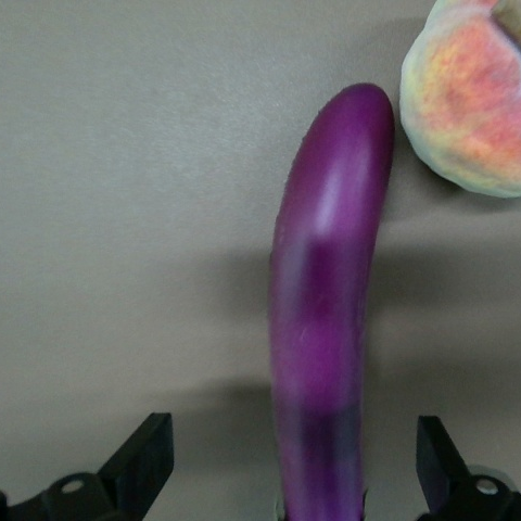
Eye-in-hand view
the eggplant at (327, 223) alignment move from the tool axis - right 1 cm / up 8 cm
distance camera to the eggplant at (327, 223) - 15 cm
